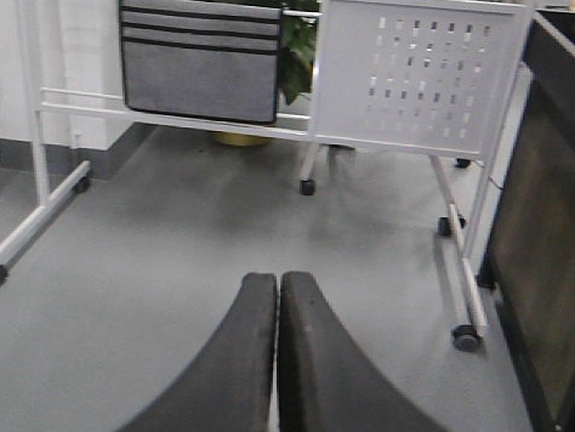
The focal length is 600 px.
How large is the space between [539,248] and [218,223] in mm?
891

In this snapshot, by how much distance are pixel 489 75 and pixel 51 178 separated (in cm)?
146.9

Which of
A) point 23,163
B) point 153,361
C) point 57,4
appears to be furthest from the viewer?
point 23,163

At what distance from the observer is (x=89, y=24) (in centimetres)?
180.9

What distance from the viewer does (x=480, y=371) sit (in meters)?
1.420

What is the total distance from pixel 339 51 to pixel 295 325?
1388mm

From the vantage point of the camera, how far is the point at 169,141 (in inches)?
89.83

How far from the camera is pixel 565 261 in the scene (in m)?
1.229

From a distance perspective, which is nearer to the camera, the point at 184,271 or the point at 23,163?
the point at 184,271

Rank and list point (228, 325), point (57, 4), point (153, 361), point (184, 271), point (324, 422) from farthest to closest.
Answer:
point (57, 4) > point (184, 271) > point (153, 361) > point (228, 325) > point (324, 422)

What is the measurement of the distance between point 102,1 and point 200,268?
2.862 ft

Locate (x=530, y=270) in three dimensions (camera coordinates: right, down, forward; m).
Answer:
(0.562, 0.124, 1.422)

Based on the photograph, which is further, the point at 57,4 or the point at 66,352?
the point at 57,4

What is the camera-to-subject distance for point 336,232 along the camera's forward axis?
186.0 centimetres

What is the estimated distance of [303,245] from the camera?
5.826 feet

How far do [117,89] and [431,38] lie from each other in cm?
111.3

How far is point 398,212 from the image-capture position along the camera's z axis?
1996 mm

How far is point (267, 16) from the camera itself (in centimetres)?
141.6

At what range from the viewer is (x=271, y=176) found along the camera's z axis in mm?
2119

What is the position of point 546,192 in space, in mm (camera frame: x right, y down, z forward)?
(582, -54, 1369)

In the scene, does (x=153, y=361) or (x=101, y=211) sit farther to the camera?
(x=101, y=211)

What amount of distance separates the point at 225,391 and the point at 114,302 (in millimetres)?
1556

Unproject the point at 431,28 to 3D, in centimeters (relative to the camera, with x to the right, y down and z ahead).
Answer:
(33.4, -43.7, 137.9)
